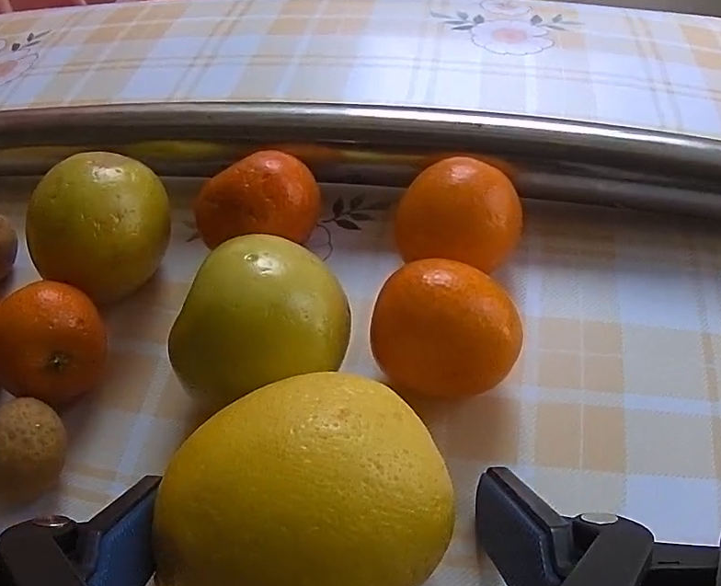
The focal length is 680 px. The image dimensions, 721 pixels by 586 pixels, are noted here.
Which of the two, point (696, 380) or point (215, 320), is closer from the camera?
point (215, 320)

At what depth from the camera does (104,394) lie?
0.193m

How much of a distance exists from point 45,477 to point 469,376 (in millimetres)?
114

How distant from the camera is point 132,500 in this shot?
0.124 metres

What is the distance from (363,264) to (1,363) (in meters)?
0.114

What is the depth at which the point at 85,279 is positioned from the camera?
192 mm

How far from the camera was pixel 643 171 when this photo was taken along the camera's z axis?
207 millimetres

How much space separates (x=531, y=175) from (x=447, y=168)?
33 mm

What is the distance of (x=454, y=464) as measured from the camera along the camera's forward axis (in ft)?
0.564

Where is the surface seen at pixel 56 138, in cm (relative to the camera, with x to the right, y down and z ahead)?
(-11.5, -6.0, 24.0)

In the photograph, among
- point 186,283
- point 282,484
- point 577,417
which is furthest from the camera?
point 186,283

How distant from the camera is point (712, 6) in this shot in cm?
116.3

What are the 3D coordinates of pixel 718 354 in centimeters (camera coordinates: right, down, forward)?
(10.8, 1.7, 18.6)

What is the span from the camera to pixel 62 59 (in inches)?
12.93

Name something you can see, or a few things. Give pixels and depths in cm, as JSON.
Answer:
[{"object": "big yellow lemon", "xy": [303, 507], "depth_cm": 11.7}]

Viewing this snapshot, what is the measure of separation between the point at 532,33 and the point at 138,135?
192 mm

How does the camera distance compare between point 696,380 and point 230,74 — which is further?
point 230,74

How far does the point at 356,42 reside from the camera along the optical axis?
309 mm
